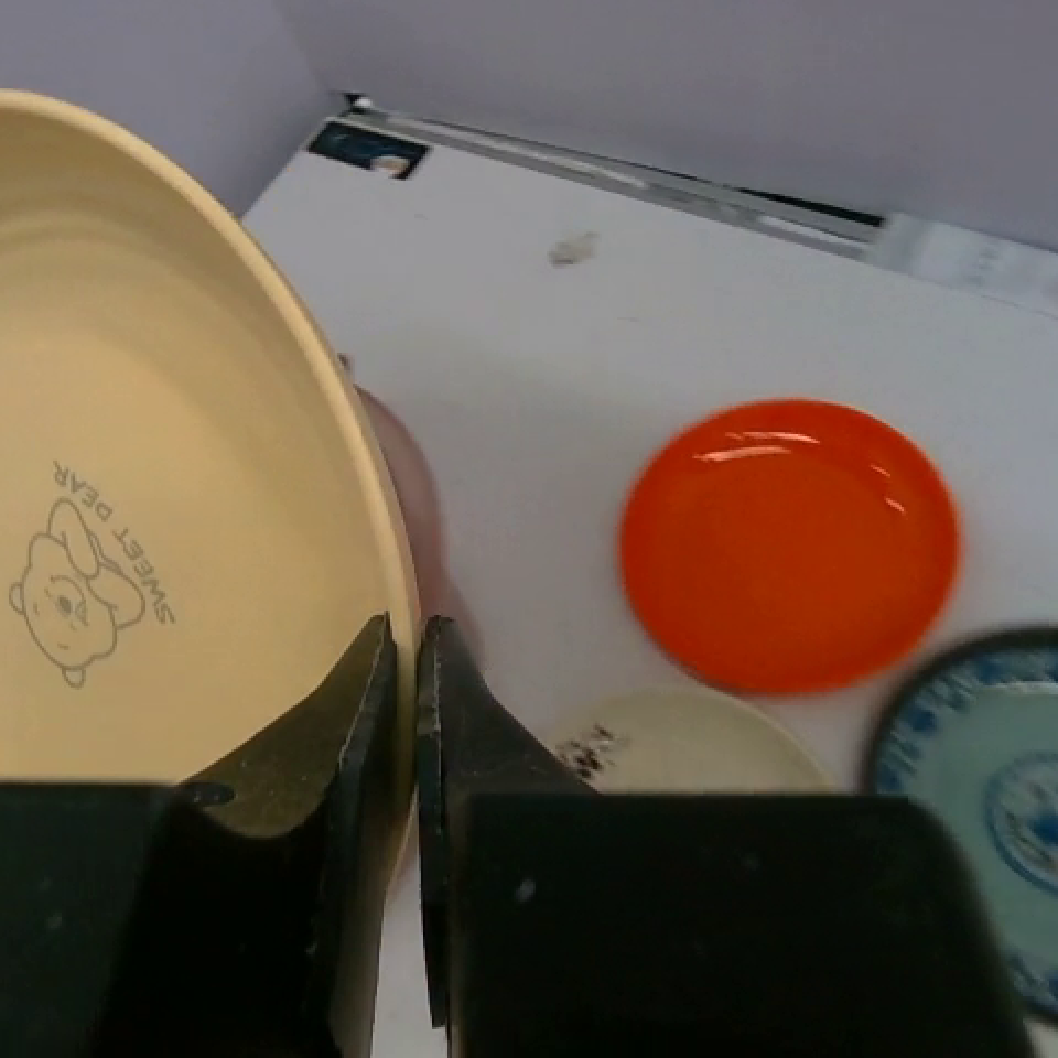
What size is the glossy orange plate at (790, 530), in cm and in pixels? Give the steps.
True span ≈ 14.9 cm
Edges: (620, 545), (959, 545)
Span in the image = 959 - 620 = 339 px
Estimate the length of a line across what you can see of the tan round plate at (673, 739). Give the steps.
True span ≈ 10.5 cm
Edges: (554, 738), (792, 738)
Span in the image = 792 - 554 = 238 px
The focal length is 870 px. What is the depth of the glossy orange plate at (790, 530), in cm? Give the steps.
Distance from the camera = focal length × true span / span in the image = 870 × 14.9 / 339 = 38.2 cm
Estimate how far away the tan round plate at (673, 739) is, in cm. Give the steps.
Distance from the camera = focal length × true span / span in the image = 870 × 10.5 / 238 = 38.4 cm
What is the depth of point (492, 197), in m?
0.581
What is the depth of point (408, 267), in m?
0.579
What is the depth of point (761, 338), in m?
0.470
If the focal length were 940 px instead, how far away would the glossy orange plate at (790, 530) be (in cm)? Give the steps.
Distance from the camera = focal length × true span / span in the image = 940 × 14.9 / 339 = 41.3 cm
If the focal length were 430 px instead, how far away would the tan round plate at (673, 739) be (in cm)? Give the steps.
Distance from the camera = focal length × true span / span in the image = 430 × 10.5 / 238 = 19.0 cm
